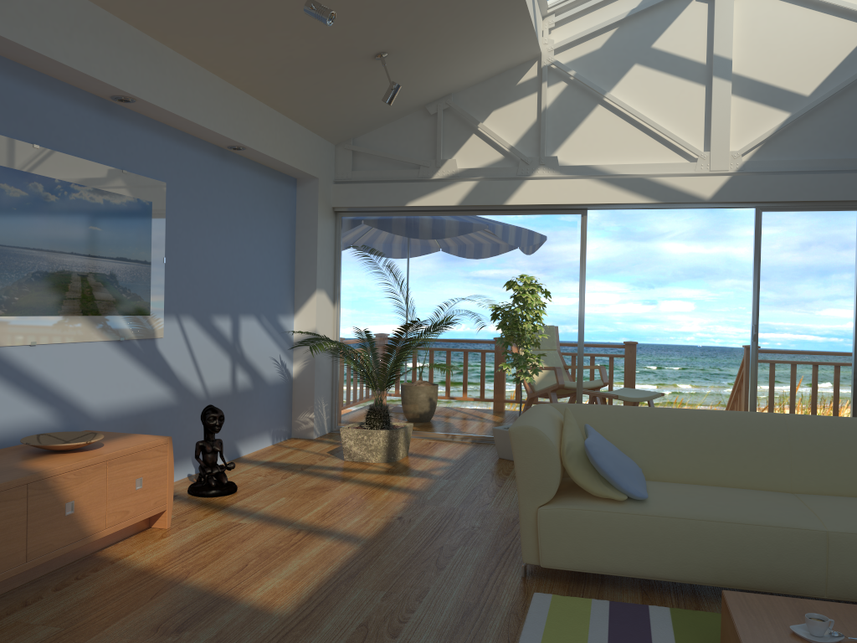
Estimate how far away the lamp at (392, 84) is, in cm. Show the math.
Edges: (383, 51), (392, 105)
True size ≈ 37.7 cm
Apparent size = √((392 - 383)² + (105 - 51)²) = 55 px
Focal length ≈ 740 px
Distance = focal length × true size / apparent size = 740 × 37.7 / 55 = 507.2 cm
